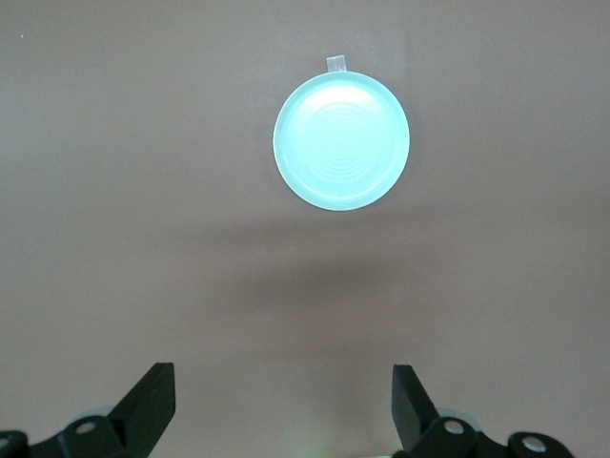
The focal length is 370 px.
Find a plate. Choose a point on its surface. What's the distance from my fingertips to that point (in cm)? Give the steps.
Where the fingertips would meet: pixel (284, 372), depth ≈ 16.4 cm
Plate: pixel (341, 137), depth ≈ 50.8 cm
Ahead = object depth − fingertip depth = 50.8 − 16.4 = 34.4 cm
Right of the fingertips ≈ 5.7 cm
Down from the fingertips ≈ -19.3 cm
Straight-line distance = √(ahead² + right² + down²) = √(34.4² + 5.7² + (-19.3)²) = 39.9 cm
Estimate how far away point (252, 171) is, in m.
0.526
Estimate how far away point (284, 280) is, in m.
0.570
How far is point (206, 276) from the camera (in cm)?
57.0
